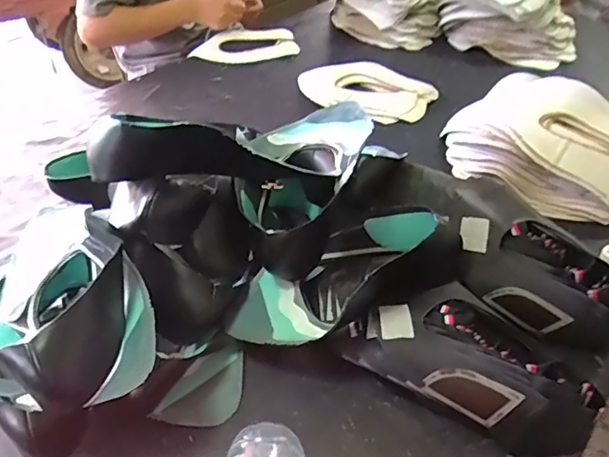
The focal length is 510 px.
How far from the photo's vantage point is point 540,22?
3.761ft

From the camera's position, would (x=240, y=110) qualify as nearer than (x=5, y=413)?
No

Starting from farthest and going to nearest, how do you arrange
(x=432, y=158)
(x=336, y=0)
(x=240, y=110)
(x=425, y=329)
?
1. (x=336, y=0)
2. (x=240, y=110)
3. (x=432, y=158)
4. (x=425, y=329)

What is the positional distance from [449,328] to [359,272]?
5.19 inches

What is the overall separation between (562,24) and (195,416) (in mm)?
1164

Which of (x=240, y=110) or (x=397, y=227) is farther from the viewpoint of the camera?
(x=240, y=110)

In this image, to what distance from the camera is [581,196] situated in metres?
0.72

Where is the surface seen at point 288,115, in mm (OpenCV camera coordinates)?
(-32, -221, 1000)

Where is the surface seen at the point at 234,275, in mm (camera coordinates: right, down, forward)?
(-81, 55, 590)

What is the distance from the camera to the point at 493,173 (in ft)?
2.55

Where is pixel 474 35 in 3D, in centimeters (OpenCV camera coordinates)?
(40.3, -45.7, 120.6)

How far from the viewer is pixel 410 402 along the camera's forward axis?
50.9 centimetres

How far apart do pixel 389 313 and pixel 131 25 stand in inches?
42.41

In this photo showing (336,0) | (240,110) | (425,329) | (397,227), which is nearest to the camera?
(425,329)

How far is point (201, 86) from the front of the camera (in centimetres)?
111.5

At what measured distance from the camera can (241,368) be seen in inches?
21.46

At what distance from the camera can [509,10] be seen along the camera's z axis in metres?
1.10

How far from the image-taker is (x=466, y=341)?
482mm

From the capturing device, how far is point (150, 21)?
1.27m

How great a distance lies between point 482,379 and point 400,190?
0.28m

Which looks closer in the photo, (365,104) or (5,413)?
(5,413)

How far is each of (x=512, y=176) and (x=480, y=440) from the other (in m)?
0.42
